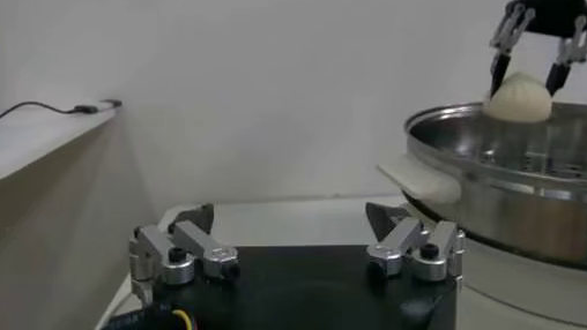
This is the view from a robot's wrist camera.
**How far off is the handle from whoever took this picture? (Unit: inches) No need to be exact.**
14in.

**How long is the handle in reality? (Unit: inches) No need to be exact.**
3in.

